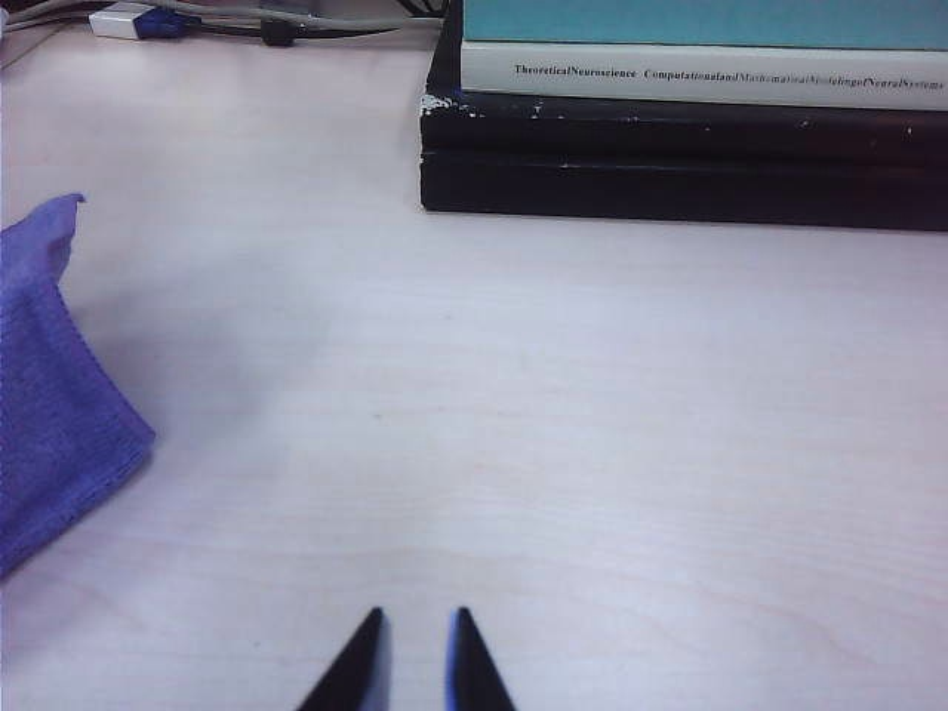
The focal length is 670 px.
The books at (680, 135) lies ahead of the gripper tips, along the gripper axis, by 27 cm.
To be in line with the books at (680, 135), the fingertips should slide 10 cm right.
